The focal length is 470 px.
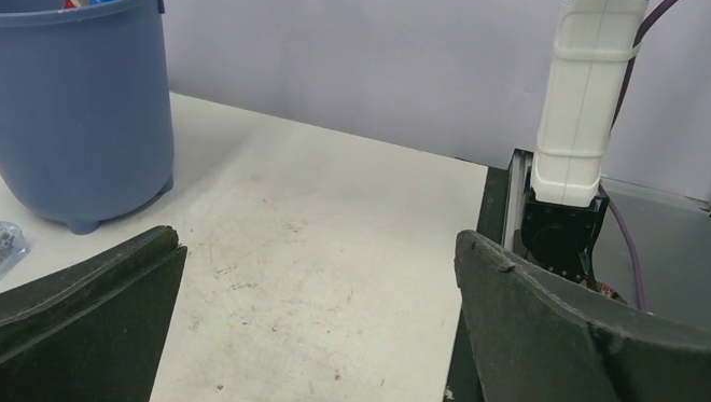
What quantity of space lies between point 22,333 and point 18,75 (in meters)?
0.443

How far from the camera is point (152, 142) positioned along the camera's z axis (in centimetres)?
54.2

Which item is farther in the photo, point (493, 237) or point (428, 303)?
point (493, 237)

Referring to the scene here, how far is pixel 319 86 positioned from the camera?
0.826 metres

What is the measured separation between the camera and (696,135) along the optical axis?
0.682 m

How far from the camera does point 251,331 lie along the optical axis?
474 mm

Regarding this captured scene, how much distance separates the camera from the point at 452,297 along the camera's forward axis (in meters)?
0.534

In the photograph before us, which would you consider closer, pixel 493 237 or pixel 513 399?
pixel 513 399

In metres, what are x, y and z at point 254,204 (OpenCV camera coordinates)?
(-0.137, 0.004, 0.630)

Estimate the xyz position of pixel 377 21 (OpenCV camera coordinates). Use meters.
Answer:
(0.035, -0.284, 0.729)

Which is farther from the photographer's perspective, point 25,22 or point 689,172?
point 689,172

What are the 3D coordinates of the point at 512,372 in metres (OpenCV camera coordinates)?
(0.034, 0.037, 0.104)

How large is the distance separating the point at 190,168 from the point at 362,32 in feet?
1.139

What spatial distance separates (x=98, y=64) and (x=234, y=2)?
41.1cm

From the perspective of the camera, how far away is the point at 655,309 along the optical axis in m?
0.548

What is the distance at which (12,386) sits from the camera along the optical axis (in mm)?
71

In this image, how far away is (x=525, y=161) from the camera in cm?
76.7

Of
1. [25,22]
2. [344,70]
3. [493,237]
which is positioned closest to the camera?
[25,22]

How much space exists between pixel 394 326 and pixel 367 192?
0.749 ft

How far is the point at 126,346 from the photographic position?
4.28 inches

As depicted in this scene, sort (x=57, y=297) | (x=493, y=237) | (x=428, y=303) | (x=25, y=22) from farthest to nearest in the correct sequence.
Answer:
1. (x=493, y=237)
2. (x=428, y=303)
3. (x=25, y=22)
4. (x=57, y=297)

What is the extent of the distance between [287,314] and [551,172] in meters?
0.295

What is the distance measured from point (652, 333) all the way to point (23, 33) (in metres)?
0.485
